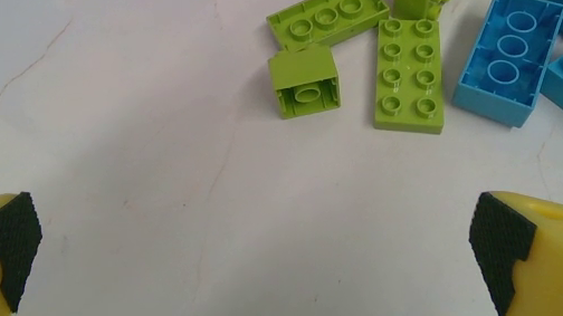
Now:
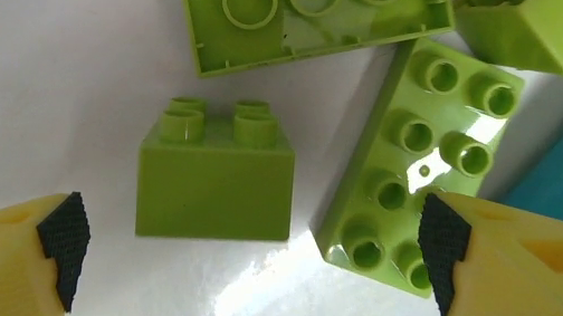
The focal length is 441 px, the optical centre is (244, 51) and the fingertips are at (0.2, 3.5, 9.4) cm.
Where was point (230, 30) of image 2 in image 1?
[295, 39]
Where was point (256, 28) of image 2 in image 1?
[306, 34]
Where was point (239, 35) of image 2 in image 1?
[299, 40]
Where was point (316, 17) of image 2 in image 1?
[330, 24]
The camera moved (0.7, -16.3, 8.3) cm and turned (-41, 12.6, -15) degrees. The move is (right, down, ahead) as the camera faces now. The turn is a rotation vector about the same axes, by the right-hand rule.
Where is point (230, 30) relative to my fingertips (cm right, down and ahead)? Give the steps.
Match in image 1: (295, 39)
Lens distortion: small
With the camera's turn undone = (295, 39) rotated by (41, -12.6, 15) degrees = (249, -343)
Shift in y = -343 − 30 = -373 px
Pixels from centre = -343 − 51 = -394 px
Depth = (focal length × move down − pixels from centre × move ahead) / shift = (441 × (-16.3) − (-394) × 8.3) / (-373) = (-7188.3 − (-3270.2)) / (-373) = -3918.1 / (-373) = 10.5 cm
Right of the camera = (x − centre x) × depth / focal length = (230 − 244) × 10.5 / 441 = -0.3 cm
Down from the camera = (y − centre y) × depth / focal length = (30 − 51) × 10.5 / 441 = -0.5 cm
From the fingertips = (right, down, depth) − fingertips = (-0.3, -0.5, 10.5) − (0.2, 3.5, 9.4) = (-0.5, -4.0, 1.1) cm
Would the fingertips close on that exact spot? no
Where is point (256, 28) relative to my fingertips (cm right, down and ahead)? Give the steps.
Match in image 1: (306, 34)
Lens distortion: small
With the camera's turn undone = (306, 34) rotated by (41, -12.6, 15) degrees = (265, -346)
Shift in y = -346 − 28 = -374 px
Pixels from centre = -346 − 51 = -397 px
Depth = (focal length × move down − pixels from centre × move ahead) / shift = (441 × (-16.3) − (-397) × 8.3) / (-374) = (-7188.3 − (-3295.1)) / (-374) = -3893.2 / (-374) = 10.4 cm
Right of the camera = (x − centre x) × depth / focal length = (256 − 244) × 10.4 / 441 = 0.3 cm
Down from the camera = (y − centre y) × depth / focal length = (28 − 51) × 10.4 / 441 = -0.5 cm
From the fingertips = (right, down, depth) − fingertips = (0.3, -0.5, 10.4) − (0.2, 3.5, 9.4) = (0.1, -4.0, 1.0) cm
Would the fingertips close on that exact spot? no
